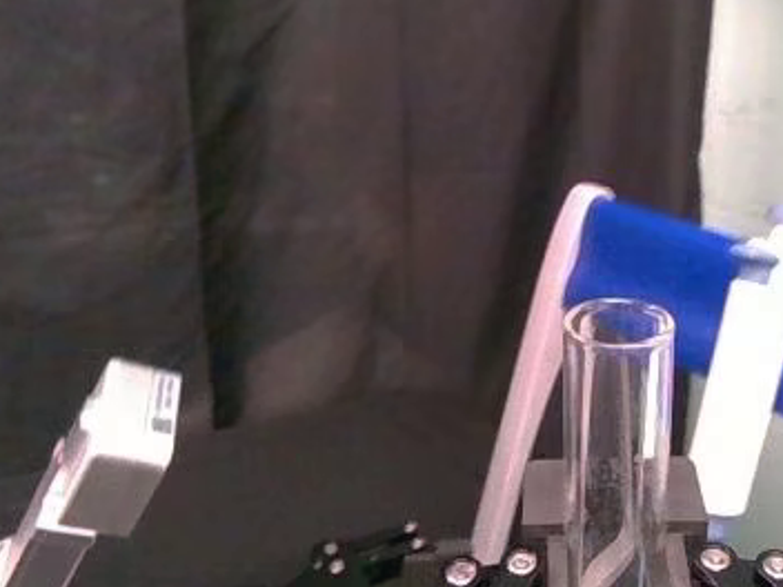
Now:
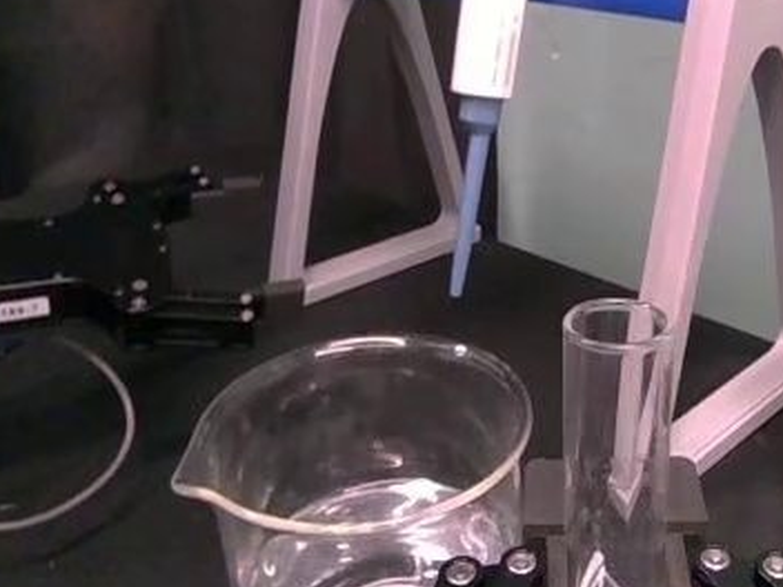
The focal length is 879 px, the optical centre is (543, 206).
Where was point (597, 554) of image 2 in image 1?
moved
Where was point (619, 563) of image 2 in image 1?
moved
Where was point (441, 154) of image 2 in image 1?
hidden
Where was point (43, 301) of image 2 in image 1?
out of view
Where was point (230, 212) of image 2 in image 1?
[426, 478]
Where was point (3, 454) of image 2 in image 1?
out of view
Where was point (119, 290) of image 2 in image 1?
out of view
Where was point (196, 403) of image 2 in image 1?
out of view
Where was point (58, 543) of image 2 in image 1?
out of view
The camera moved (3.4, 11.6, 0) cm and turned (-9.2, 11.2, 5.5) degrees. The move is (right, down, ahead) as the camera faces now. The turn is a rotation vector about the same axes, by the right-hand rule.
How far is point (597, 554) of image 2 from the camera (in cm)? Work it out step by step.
In image 1: it moved, so can't triangulate
Depth by eye ≈ 14.1 cm
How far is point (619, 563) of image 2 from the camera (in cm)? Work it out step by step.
In image 1: it moved, so can't triangulate
Depth by eye ≈ 14.0 cm
